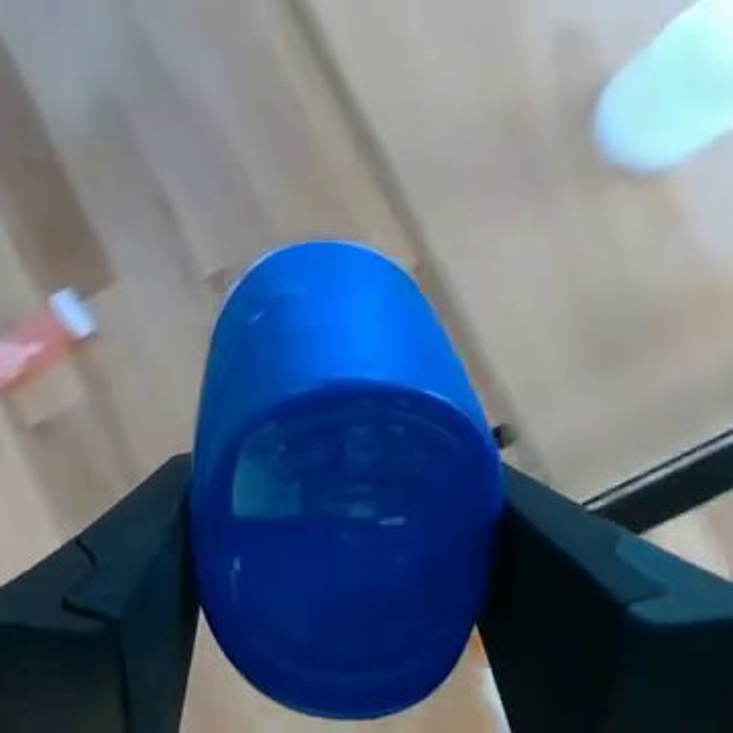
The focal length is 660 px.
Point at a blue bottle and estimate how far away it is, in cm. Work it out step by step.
Position in the image: (349, 495)
Edges: (194, 461), (503, 501)
Size in the image = sqrt((503 - 194)^2 + (501 - 461)^2) = 312 px
Actual size ≈ 3.9 cm
Distance = focal length * actual size / size in the image = 660 * 3.9 / 312 = 8.2 cm
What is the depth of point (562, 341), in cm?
20.9
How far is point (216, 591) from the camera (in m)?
0.083
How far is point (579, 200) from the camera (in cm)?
21.1
